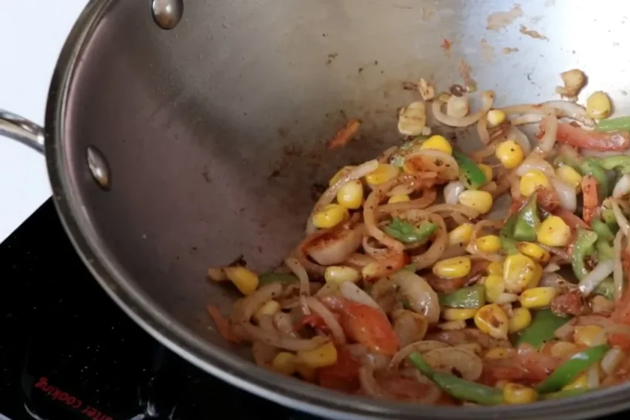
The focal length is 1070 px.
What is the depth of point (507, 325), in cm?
36.5
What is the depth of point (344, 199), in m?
0.401
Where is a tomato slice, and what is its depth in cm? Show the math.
Pixel: (364, 324)
Edge pixels: (323, 297), (397, 348)
Size in pixels = √((397 − 323)² + (348 − 297)²) = 90 px
Real size ≈ 3.0 cm
Distance from the camera = focal length × real size ÷ size in pixels = 1070 × 3.0 ÷ 90 = 35.7 cm
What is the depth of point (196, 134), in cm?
38.5
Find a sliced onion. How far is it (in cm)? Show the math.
Pixel: (277, 338)
Edge pixels: (233, 330), (327, 342)
Size in pixels = √((327 − 233)² + (342 − 330)²) = 95 px
Real size ≈ 3.1 cm
Distance from the camera = focal length × real size ÷ size in pixels = 1070 × 3.1 ÷ 95 = 34.9 cm
